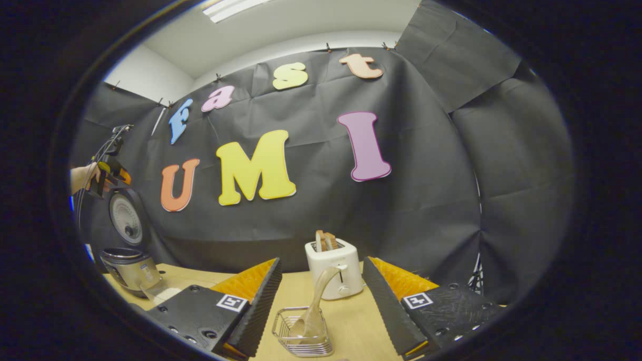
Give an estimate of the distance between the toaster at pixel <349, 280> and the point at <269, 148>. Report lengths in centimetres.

Taking depth into account, the toaster at pixel <349, 280> and the point at <269, 148> are 63.3 centimetres apart.

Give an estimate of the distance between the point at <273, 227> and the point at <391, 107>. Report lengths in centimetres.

Taking depth into account, the point at <273, 227> and the point at <391, 107> are 73.5 centimetres apart.

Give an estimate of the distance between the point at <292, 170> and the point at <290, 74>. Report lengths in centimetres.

Taking depth into account, the point at <292, 170> and the point at <290, 74> are 66.9 centimetres apart.

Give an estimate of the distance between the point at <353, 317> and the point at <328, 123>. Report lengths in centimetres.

Taking depth into account, the point at <353, 317> and the point at <328, 123> are 75.4 centimetres apart.

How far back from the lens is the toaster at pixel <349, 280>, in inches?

The range from the camera to the toaster at pixel <349, 280> is 13.4 inches.

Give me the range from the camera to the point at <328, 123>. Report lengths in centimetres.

Relative to the camera, the point at <328, 123> sits at a depth of 69.6 centimetres.

